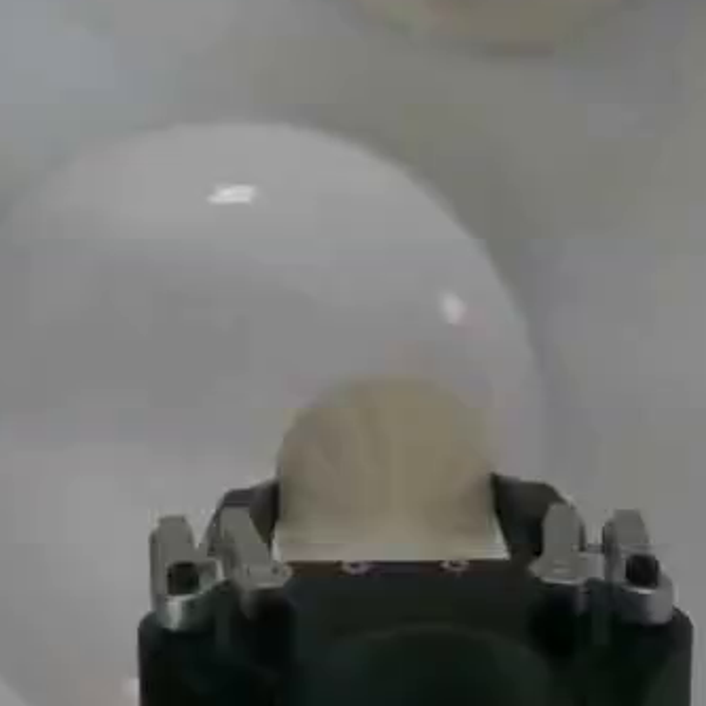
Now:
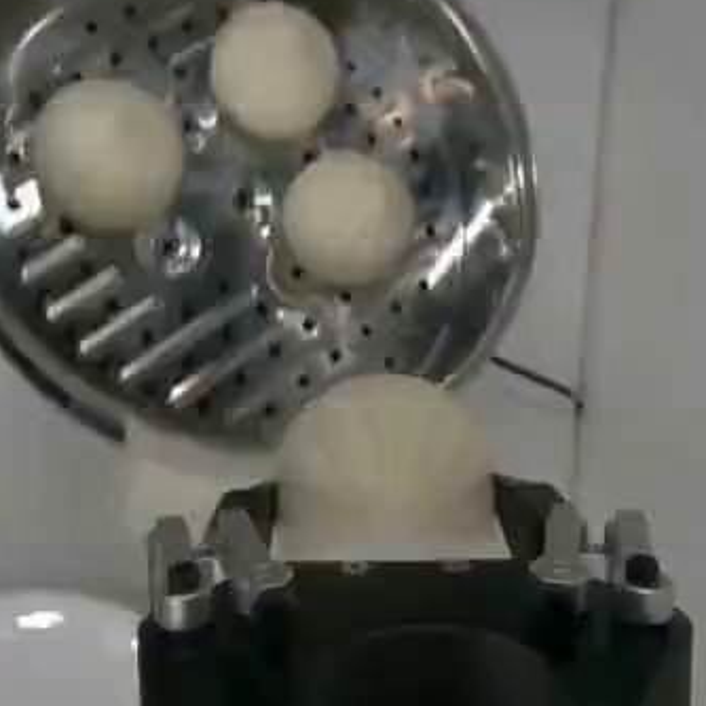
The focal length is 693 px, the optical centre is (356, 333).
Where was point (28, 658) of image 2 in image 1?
[275, 214]
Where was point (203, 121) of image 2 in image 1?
out of view
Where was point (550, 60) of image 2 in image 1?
out of view
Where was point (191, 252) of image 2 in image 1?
out of view
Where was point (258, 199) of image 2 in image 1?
out of view
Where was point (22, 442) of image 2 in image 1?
out of view
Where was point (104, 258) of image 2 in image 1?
out of view
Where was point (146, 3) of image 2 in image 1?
out of view
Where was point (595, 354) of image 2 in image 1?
out of view
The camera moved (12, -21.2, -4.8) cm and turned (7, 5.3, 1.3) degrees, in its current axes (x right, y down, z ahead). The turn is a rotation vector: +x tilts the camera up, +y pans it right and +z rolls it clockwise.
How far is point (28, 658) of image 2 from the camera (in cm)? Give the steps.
Same point in image 1: (275, 214)
Lens distortion: small
Corrected for the turn = (275, 214) rotated by (-7, -5.3, -1.3) degrees = (209, 301)
Shift in y = 301 - 658 = -357 px
Pixels from centre = 301 - 333 = -32 px
Depth = (focal length * move down - pixels from centre * move ahead) / shift = (693 * (-21.2) - (-32) * (-4.8)) / (-357) = (-14691.6 - 153.6) / (-357) = -14845.2 / (-357) = 41.6 cm
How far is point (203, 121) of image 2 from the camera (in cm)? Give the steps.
Same point in image 1: out of view, so can't triangulate
Estimated depth: about 38.9 cm
